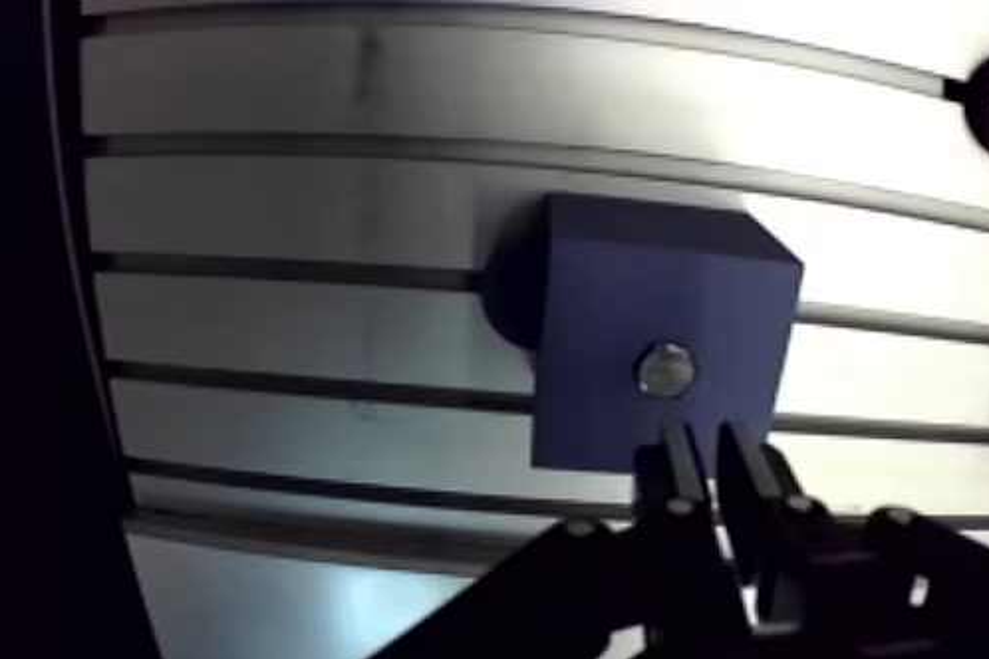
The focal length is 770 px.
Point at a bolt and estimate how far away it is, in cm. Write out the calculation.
Pixel: (664, 366)
Endpoints: (636, 371), (694, 371)
Size in pixels = 694 - 636 = 58 px
True size ≈ 1.7 cm
Depth = focal length · true size / size in pixels = 770 · 1.7 / 58 = 22.6 cm
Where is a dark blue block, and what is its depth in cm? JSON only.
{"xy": [598, 326], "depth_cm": 22.0}
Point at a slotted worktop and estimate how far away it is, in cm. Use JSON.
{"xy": [310, 209], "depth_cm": 27.2}
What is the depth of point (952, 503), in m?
0.338
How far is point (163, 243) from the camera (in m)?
0.275
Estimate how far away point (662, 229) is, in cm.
23.3
